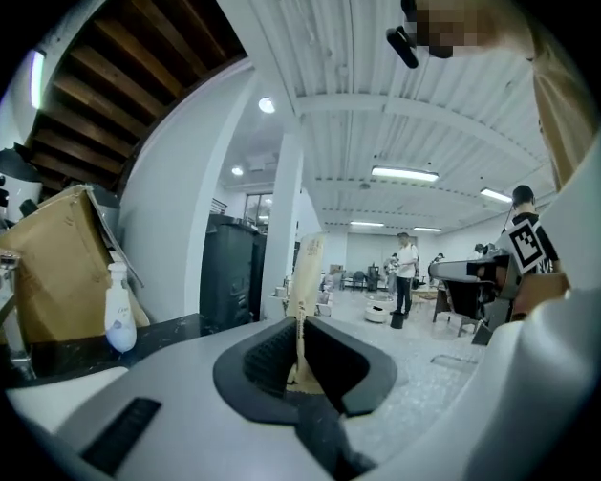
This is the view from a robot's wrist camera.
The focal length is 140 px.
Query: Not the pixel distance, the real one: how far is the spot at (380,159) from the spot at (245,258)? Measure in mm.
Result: I get 2707 mm.
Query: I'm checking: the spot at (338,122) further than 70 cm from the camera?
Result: Yes.
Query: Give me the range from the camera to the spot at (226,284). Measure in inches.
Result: The depth is 36 in.
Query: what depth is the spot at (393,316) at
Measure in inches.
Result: 85 in from the camera.
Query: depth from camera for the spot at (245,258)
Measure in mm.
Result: Maybe 1156 mm.
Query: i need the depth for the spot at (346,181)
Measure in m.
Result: Estimated at 3.14 m.
